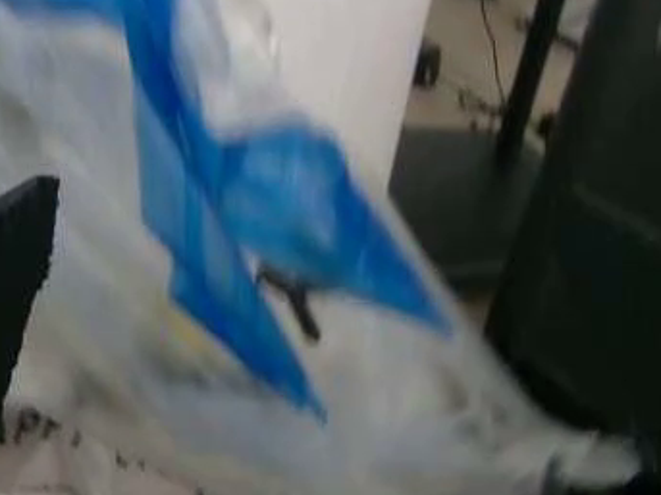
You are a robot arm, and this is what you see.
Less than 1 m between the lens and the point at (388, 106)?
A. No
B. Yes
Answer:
B
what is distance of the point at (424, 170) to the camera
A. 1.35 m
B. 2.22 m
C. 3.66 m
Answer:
A
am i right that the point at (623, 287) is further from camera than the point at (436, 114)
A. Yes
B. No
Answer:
B
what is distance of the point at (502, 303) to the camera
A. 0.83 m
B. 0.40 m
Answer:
A
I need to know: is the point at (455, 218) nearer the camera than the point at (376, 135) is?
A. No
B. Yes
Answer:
A
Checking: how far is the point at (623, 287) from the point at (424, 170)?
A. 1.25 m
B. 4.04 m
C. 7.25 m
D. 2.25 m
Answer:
A
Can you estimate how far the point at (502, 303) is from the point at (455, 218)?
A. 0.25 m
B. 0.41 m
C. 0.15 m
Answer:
B
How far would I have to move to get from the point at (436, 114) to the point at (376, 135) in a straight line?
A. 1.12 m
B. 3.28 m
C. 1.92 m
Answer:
A
